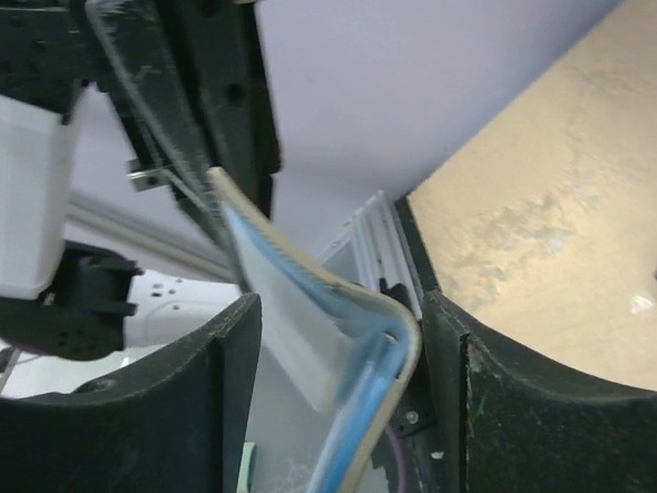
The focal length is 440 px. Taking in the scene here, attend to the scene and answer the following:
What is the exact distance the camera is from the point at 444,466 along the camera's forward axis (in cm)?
43.5

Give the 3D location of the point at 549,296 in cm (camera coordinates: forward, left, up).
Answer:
(44.4, -23.0, -5.2)

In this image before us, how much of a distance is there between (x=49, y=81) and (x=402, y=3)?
1.421 ft

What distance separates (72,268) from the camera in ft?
1.310

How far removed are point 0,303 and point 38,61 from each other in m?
0.211

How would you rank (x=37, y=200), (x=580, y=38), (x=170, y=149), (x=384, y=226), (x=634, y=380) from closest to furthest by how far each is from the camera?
(x=170, y=149) → (x=37, y=200) → (x=634, y=380) → (x=580, y=38) → (x=384, y=226)

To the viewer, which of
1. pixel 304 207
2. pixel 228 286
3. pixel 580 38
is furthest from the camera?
pixel 304 207

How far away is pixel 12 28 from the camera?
22.3 cm

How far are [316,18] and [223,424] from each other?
544 millimetres

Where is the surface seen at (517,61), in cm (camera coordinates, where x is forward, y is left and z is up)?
(59.3, -26.0, 25.5)

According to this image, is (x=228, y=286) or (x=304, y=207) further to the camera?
(x=304, y=207)

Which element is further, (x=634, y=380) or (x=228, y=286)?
(x=228, y=286)

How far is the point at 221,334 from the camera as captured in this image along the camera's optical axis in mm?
103

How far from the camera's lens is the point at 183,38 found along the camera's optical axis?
0.568 ft

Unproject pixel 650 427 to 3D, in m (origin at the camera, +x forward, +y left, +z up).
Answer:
(0.041, -0.031, -0.018)

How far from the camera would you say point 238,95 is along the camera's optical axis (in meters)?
0.183

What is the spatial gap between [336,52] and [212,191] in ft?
1.487

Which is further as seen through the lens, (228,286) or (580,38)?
(580,38)

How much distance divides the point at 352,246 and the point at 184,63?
59.3 centimetres

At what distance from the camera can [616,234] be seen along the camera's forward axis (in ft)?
1.359

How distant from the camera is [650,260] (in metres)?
0.380

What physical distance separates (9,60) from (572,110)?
542 mm

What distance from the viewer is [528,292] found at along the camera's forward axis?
1.526ft
